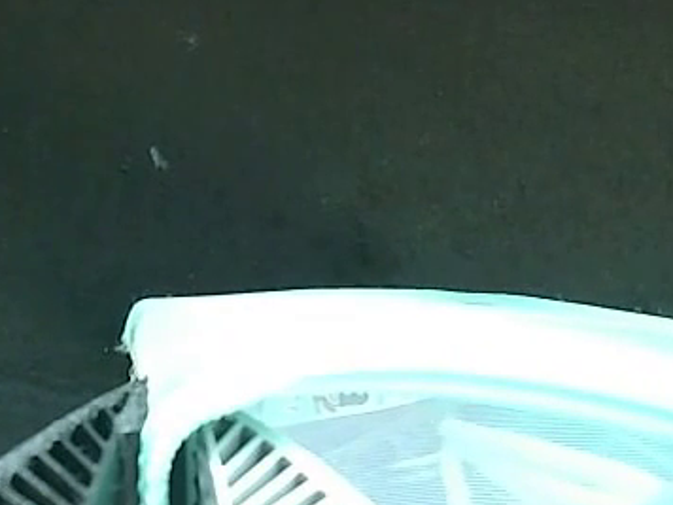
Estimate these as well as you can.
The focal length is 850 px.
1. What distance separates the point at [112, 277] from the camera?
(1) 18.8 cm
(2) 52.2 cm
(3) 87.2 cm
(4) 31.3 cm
(4) 31.3 cm
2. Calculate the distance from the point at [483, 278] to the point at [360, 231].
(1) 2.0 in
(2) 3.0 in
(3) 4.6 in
(1) 2.0 in
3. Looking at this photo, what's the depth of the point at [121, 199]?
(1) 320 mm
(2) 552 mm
(1) 320 mm
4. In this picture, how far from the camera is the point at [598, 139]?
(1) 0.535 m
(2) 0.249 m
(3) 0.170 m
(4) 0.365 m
(4) 0.365 m
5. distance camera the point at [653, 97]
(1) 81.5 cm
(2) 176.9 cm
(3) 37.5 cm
(3) 37.5 cm
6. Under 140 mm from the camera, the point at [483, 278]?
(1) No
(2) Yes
(1) No
